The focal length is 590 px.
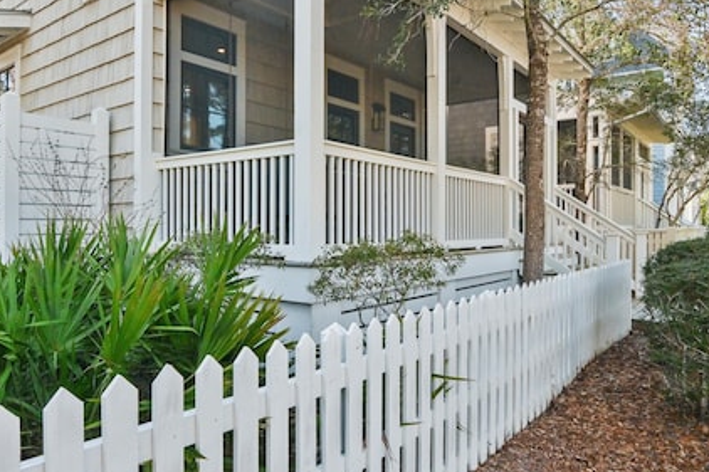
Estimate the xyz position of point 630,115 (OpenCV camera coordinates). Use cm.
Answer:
(606, -267, 1350)

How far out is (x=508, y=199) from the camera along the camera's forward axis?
8.69 m

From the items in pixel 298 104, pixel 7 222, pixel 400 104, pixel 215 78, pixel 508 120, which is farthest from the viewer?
pixel 400 104

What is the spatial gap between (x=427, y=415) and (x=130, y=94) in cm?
497

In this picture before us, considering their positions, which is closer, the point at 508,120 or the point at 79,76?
the point at 79,76

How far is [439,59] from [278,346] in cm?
526

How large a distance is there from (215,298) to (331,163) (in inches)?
113

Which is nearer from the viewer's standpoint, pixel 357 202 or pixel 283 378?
pixel 283 378

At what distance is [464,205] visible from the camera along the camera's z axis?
7.50 meters

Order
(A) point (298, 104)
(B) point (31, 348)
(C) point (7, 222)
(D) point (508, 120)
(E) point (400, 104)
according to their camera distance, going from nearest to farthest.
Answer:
(B) point (31, 348) < (A) point (298, 104) < (C) point (7, 222) < (D) point (508, 120) < (E) point (400, 104)

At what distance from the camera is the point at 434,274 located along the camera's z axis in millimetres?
4947

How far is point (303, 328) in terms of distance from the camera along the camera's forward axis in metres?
4.95

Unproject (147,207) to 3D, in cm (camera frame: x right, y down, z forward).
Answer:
(-223, -31, 623)

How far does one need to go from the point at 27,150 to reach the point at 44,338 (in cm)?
463

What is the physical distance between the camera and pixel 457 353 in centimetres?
338

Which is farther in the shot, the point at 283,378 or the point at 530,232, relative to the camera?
the point at 530,232

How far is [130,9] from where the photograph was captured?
635 centimetres

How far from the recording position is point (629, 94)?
42.6ft

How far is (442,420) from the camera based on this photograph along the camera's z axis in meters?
3.23

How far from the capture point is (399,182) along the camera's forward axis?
6.12 metres

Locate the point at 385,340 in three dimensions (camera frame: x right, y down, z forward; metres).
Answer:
(0.14, 0.49, 2.83)

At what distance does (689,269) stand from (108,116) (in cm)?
587

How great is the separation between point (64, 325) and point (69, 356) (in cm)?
12
